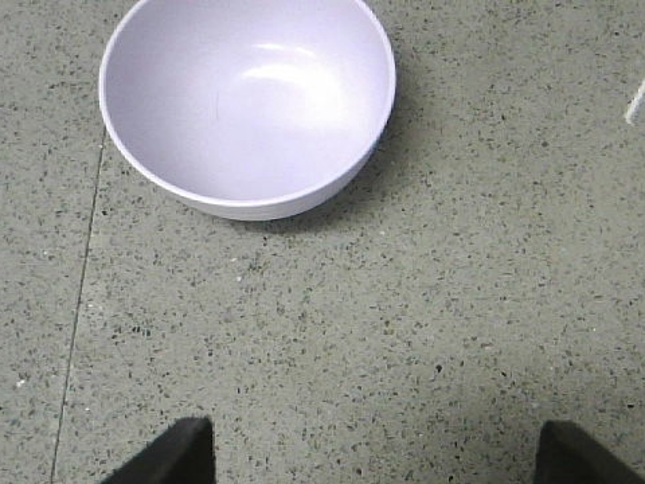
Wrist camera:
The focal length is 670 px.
[request] Give the along-axis distance from the fingertip plane to the bowl near x=245, y=102.
[reply] 0.264 meters
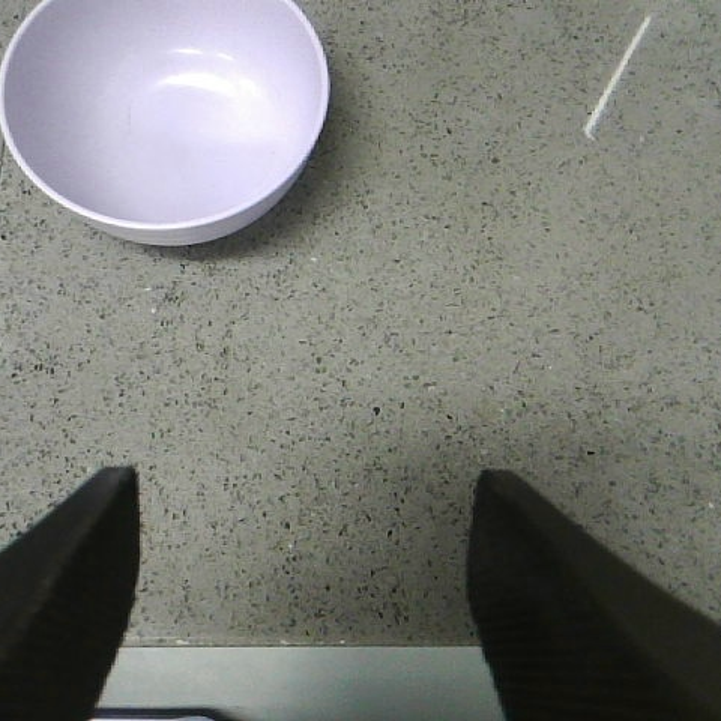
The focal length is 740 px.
[request] Give the along-axis distance from the fingertip plane to the glossy lavender-purple plastic bowl near x=164, y=113.
[reply] 0.264 meters
